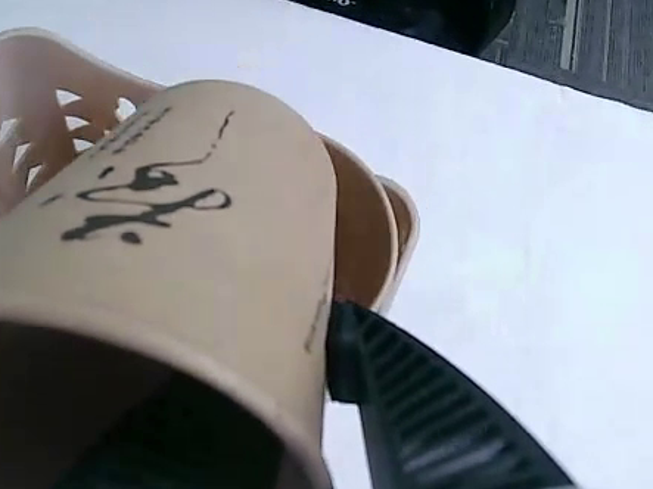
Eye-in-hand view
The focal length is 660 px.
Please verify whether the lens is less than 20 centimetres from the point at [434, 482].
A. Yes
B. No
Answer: A. Yes
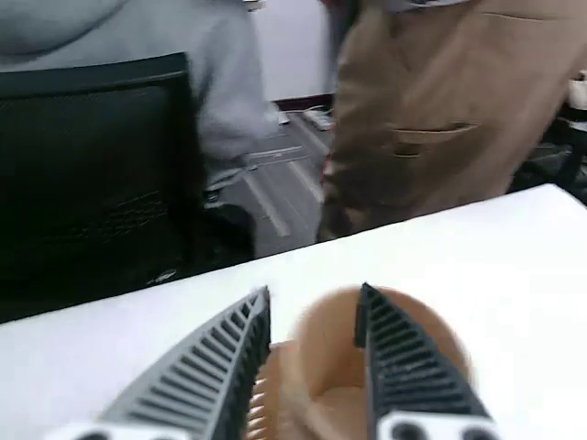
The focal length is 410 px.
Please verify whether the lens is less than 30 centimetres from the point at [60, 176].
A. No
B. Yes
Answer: A. No
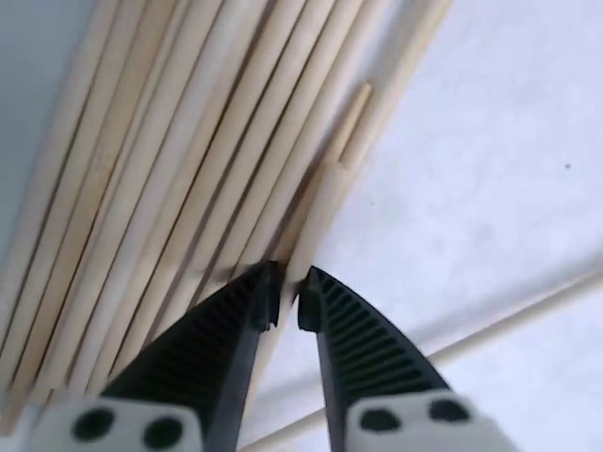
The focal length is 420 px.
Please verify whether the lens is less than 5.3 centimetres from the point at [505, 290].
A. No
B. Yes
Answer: A. No
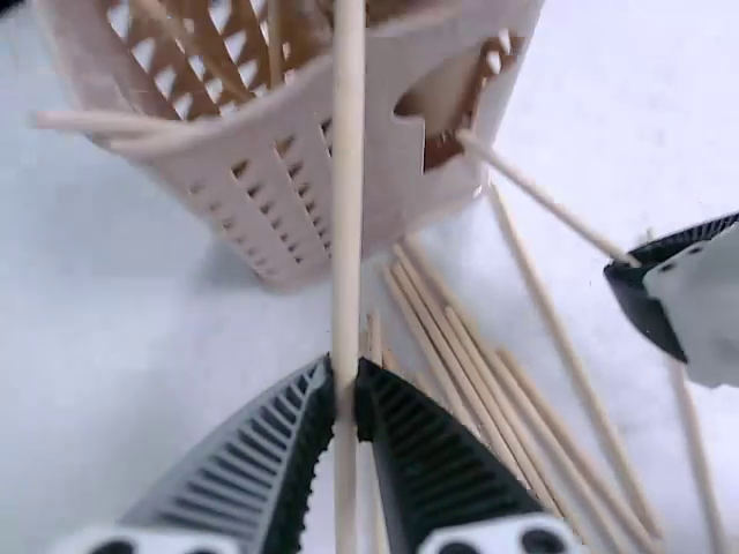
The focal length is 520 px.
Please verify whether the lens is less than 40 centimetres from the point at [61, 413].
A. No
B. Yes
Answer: B. Yes
